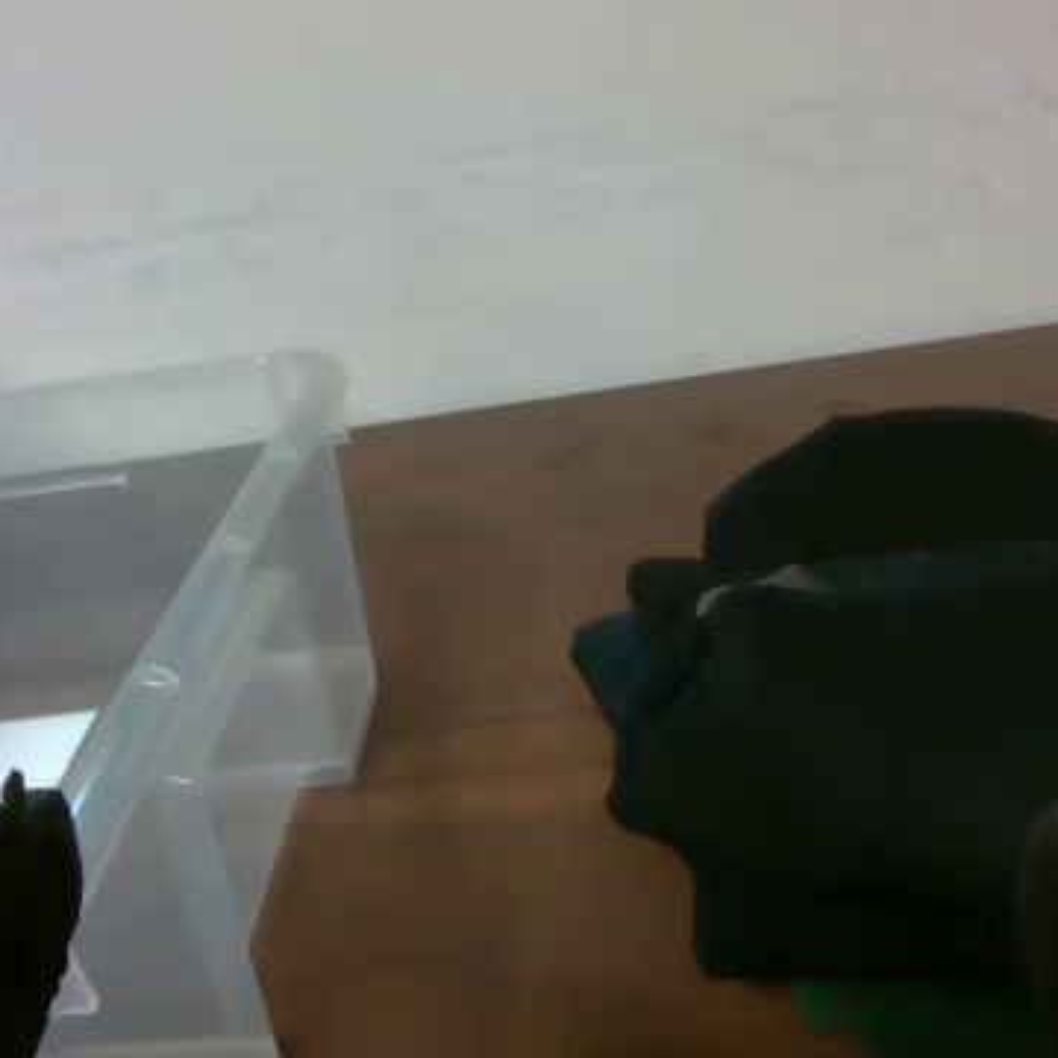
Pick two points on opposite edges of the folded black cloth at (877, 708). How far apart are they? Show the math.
Physical size ≈ 15.4 cm
Edges: (810, 433), (944, 978)
Size in pixels = √((944 − 810)² + (978 − 433)²) = 561 px
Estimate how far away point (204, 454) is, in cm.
36.5
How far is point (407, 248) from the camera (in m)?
0.570
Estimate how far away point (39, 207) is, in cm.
55.3
